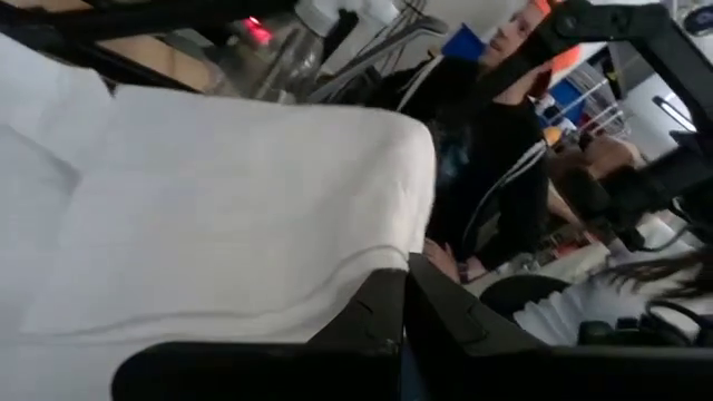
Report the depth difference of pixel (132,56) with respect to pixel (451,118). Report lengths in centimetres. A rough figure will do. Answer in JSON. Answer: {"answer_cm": -15}
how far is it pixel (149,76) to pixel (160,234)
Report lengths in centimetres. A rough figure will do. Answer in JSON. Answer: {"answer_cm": 29}
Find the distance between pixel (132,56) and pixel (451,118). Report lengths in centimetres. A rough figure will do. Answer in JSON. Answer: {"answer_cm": 42}
